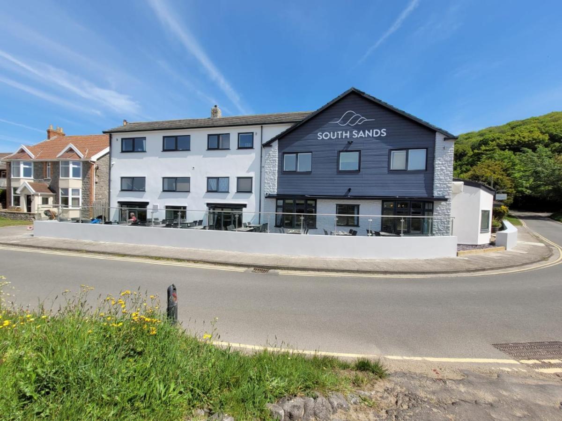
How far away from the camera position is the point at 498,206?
25.0 m

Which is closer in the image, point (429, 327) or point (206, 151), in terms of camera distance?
point (429, 327)

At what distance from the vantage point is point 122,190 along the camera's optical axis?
70.1 feet

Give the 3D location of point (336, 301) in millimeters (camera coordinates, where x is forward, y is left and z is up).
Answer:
(6406, -1418, -2347)

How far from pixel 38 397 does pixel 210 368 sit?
58.9 inches

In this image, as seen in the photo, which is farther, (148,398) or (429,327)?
(429,327)

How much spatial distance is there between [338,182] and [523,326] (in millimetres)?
12844

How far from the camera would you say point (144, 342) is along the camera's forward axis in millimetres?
3031

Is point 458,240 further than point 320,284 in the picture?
Yes

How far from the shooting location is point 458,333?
4.82 metres

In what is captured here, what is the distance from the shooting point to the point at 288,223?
13.0m

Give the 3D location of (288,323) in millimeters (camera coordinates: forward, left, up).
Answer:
(5078, -148, -2310)

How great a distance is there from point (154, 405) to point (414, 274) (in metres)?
9.46

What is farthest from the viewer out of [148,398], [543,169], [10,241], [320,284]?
[543,169]

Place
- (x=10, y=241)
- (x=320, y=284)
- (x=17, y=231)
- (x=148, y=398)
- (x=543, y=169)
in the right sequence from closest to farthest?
(x=148, y=398) → (x=320, y=284) → (x=10, y=241) → (x=17, y=231) → (x=543, y=169)

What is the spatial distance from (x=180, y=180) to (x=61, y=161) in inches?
706

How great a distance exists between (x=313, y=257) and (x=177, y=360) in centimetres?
910

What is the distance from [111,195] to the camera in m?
21.7

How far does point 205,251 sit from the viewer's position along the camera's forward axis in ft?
40.2

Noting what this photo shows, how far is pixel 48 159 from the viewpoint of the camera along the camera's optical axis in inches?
1121

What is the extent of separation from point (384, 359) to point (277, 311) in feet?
8.04

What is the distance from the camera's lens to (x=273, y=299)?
6410 millimetres

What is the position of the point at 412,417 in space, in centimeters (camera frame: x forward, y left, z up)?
(253, -134, -212)
